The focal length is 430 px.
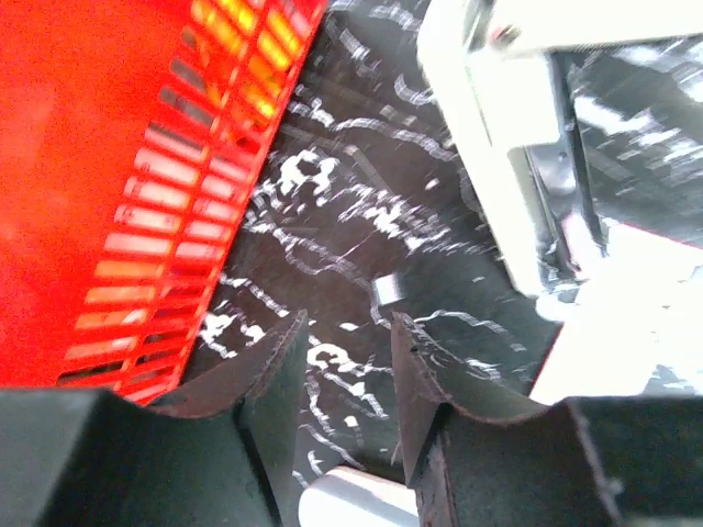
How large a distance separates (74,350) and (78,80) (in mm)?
135

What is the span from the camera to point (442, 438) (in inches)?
2.78

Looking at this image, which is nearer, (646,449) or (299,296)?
(646,449)

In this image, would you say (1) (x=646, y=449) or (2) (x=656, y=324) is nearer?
(1) (x=646, y=449)

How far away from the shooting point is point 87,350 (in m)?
0.230

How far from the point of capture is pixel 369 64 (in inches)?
11.09

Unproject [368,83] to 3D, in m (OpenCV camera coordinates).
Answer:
(0.010, -0.121, 0.281)

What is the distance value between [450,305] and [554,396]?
2.80 inches

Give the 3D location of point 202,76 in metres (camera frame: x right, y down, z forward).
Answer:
(-0.080, -0.102, 0.227)

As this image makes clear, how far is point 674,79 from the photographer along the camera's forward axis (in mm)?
210

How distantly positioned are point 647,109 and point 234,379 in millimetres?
238

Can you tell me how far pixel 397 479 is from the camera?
0.252m

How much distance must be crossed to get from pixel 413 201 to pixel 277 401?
18.8 cm

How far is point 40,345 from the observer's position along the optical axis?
0.202m

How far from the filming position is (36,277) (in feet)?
0.617

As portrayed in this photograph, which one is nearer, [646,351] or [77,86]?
[77,86]

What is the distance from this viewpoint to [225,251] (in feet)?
0.995

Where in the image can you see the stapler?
(516,165)
